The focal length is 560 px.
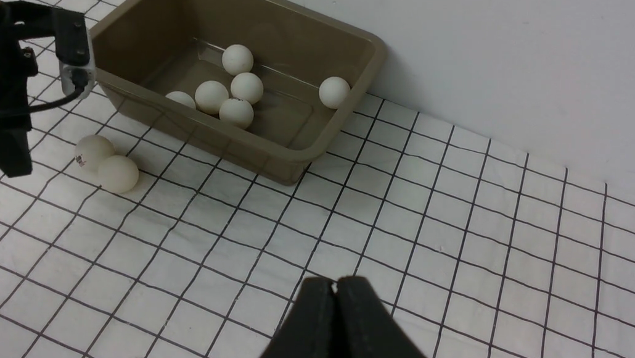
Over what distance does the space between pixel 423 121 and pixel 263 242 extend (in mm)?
273

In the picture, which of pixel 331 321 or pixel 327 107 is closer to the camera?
pixel 331 321

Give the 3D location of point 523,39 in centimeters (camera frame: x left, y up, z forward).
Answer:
(-21.8, 14.8, 59.5)

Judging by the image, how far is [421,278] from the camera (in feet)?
1.885

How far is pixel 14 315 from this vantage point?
51.1 centimetres

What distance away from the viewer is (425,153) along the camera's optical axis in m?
0.681

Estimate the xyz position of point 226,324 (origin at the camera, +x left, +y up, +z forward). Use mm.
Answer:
(85, -136, 524)

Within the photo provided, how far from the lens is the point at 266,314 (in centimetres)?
53.4

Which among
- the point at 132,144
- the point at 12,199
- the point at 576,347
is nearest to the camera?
the point at 576,347

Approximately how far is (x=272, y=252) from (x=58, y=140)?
0.284 metres

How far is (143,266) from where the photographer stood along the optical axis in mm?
552

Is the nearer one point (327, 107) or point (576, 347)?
point (576, 347)

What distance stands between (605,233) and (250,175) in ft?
1.326

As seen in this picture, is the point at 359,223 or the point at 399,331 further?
the point at 359,223

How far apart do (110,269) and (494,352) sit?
378mm

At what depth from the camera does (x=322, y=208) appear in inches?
24.24

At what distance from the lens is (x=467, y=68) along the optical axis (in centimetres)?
65.0

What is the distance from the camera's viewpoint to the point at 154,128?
2.172ft

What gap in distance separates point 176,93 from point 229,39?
5.38 inches

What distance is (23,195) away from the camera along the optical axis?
1.934ft

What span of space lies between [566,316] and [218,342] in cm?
34.3

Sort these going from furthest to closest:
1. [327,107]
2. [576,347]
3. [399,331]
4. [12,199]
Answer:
1. [327,107]
2. [12,199]
3. [576,347]
4. [399,331]

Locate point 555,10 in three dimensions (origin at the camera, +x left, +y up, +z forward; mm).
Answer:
(-237, 168, 559)
